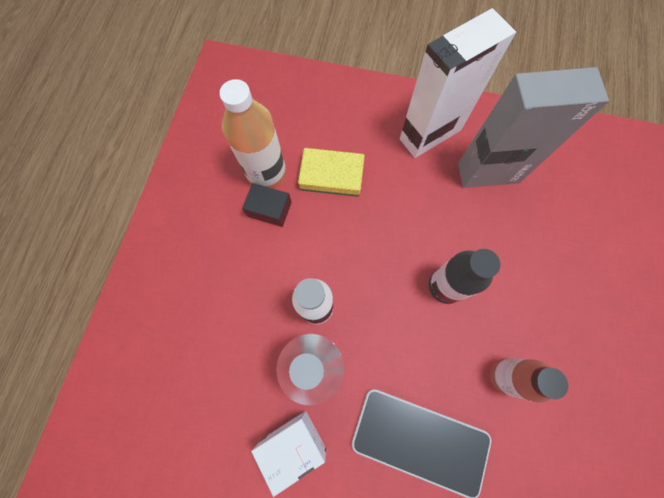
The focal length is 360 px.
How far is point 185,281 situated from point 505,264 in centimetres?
43.8

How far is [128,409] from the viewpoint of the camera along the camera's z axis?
1.470 ft

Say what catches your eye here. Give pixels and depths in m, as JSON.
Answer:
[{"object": "bottle", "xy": [313, 300], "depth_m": 0.357}, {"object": "box", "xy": [530, 124], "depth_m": 0.378}, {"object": "block", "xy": [267, 204], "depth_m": 0.483}, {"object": "sponge", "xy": [331, 172], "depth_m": 0.505}]

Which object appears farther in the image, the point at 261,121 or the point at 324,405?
the point at 324,405

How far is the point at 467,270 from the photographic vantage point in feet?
1.20

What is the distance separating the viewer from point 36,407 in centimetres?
108.1

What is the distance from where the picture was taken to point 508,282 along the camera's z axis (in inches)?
19.06

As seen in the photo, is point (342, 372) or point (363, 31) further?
point (363, 31)

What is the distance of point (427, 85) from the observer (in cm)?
41.4

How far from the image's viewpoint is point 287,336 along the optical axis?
18.47 inches

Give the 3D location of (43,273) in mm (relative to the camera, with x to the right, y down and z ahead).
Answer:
(-956, 81, 1193)

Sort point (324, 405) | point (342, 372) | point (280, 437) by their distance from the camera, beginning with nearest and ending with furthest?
point (342, 372)
point (280, 437)
point (324, 405)

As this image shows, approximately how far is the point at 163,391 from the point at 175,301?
11.3 centimetres

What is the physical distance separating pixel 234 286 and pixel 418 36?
1388mm

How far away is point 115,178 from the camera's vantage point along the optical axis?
50.57 inches

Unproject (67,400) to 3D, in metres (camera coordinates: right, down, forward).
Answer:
(-0.332, 0.190, 0.452)

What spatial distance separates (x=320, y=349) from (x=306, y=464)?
0.443 ft

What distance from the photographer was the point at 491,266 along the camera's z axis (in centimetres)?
35.6
